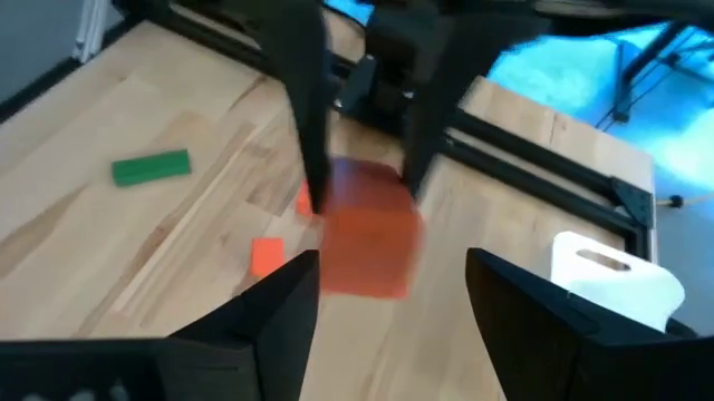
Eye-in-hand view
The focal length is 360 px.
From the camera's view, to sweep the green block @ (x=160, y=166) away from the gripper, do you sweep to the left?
yes
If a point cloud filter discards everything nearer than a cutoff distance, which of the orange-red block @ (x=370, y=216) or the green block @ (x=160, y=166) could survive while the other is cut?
the green block
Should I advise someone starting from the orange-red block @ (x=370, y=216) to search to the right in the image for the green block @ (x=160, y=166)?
no
